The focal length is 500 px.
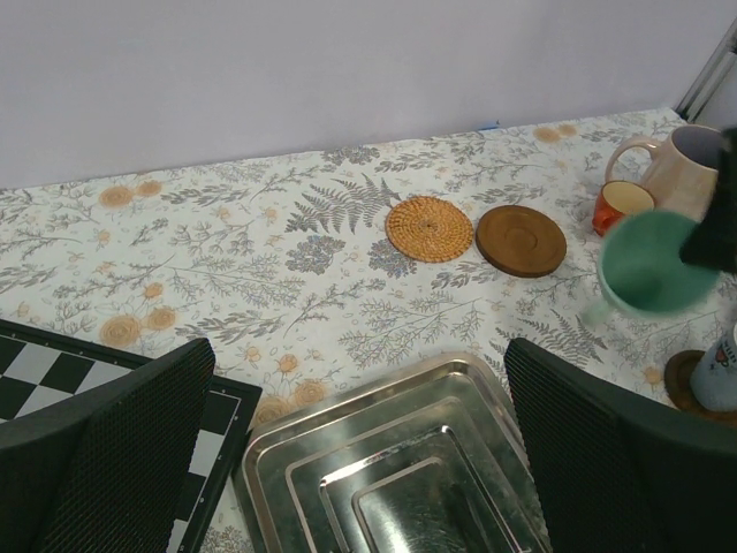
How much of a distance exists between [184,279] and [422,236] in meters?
0.278

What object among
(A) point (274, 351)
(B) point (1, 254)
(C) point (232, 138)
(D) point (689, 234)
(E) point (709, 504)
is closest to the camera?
(E) point (709, 504)

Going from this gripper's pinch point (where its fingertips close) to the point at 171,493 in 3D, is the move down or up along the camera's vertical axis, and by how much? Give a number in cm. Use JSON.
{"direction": "down", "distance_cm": 3.0}

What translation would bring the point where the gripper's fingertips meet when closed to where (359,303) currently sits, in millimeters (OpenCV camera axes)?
(-7, 9, 389)

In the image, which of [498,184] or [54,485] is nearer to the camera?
[54,485]

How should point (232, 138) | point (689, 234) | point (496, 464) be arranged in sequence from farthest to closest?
point (232, 138)
point (496, 464)
point (689, 234)

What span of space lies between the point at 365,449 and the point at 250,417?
106 mm

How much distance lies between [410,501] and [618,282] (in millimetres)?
253

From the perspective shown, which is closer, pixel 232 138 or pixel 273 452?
pixel 273 452

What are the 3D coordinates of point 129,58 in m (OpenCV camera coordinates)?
(-0.256, -0.233, 0.528)

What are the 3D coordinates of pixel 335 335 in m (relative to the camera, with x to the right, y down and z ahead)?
(-0.034, 0.061, 0.511)

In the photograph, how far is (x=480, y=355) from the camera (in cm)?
50.9

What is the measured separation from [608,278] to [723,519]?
36.3 centimetres

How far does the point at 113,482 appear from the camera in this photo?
8.6 centimetres

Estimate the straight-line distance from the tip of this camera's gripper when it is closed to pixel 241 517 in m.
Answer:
0.323

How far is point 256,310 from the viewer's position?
523 millimetres

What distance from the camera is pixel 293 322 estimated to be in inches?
20.40

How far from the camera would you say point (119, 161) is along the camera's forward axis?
2.038 feet

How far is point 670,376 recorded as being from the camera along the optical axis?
50.3 centimetres

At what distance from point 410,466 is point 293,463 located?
10.3 cm

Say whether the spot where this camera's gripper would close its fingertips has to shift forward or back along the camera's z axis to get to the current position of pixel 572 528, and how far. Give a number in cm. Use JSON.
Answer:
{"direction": "back", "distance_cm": 4.6}

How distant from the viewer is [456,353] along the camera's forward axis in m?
0.500

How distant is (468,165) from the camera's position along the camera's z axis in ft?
2.274

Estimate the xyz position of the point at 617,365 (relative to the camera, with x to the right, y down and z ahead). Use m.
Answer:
(0.260, 0.093, 0.512)

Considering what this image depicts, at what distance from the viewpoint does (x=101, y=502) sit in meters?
0.082

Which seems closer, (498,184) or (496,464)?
(496,464)

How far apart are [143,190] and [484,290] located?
0.436 metres
